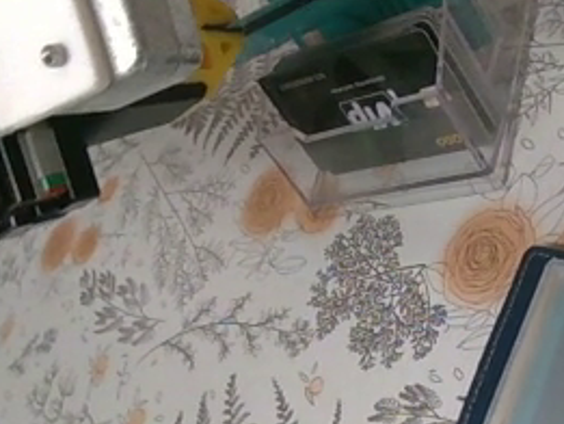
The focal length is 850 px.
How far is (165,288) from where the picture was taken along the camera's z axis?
0.47m

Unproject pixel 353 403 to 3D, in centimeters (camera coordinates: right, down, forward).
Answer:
(2.8, 7.5, 32.9)

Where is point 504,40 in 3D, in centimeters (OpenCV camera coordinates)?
(8.8, -6.8, 33.0)

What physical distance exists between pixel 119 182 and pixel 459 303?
310mm

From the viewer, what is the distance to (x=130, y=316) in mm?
479

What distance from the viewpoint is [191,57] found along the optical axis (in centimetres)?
22.1

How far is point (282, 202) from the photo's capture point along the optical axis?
42.3cm

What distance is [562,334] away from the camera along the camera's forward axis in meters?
0.26

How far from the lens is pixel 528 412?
25.8 cm

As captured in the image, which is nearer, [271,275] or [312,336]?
[312,336]

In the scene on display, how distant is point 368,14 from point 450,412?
16.7 centimetres

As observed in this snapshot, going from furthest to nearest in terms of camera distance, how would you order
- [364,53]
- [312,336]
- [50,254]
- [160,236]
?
[50,254] > [160,236] > [312,336] > [364,53]

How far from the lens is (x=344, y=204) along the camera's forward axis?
15.25 inches

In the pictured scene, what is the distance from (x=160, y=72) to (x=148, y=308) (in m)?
0.27

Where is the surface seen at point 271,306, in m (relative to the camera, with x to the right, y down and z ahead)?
(-0.004, 0.044, 0.394)

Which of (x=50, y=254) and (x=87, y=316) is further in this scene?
(x=50, y=254)

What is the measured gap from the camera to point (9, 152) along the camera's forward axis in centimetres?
25.6

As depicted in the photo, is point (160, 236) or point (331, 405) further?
point (160, 236)

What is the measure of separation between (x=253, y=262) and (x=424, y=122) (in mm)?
129

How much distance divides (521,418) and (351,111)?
152 millimetres

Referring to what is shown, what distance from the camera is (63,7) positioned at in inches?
8.06

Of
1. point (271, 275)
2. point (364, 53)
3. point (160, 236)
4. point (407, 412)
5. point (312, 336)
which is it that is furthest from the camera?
point (160, 236)

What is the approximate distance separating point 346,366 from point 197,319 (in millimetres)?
115
